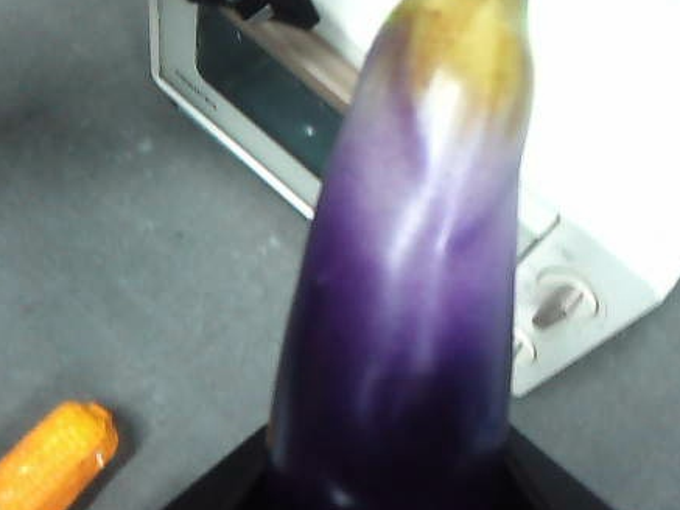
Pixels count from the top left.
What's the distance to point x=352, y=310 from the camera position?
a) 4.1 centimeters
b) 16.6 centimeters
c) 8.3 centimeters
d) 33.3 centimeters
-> c
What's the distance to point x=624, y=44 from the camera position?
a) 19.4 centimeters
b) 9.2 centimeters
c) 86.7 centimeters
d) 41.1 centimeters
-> d
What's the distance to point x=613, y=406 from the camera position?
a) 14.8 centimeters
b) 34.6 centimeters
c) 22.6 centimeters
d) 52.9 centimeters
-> d
